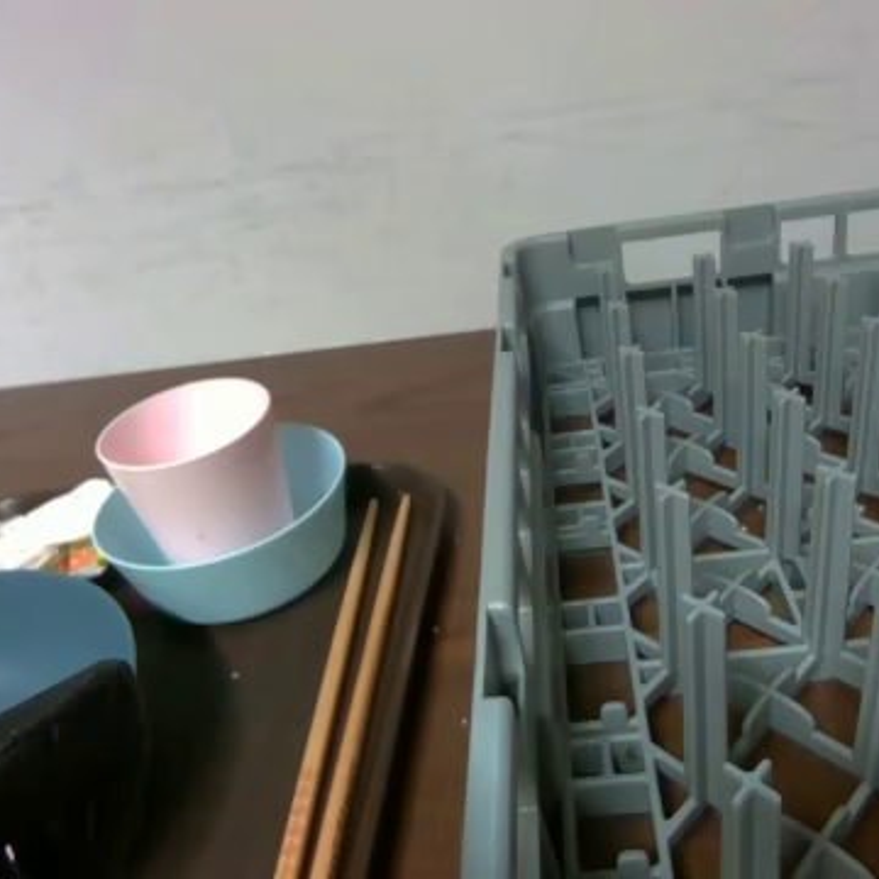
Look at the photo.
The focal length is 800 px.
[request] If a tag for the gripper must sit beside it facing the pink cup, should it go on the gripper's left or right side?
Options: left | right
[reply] left
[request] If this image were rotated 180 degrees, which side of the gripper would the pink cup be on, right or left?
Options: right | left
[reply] right
